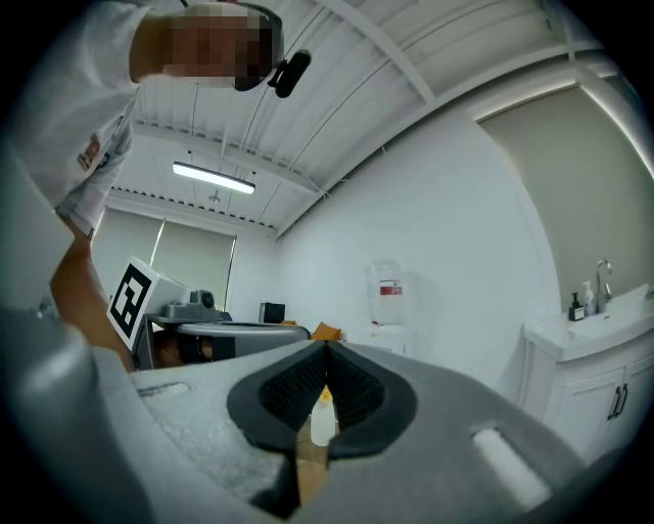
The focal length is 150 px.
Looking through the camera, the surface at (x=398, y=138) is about 146.3 cm away.
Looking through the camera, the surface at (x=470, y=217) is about 83.8 cm away.
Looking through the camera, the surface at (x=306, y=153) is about 188.6 cm away.
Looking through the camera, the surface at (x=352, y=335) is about 151.3 cm away.
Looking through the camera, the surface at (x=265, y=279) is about 353.2 cm away.
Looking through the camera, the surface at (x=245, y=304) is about 312.3 cm away.
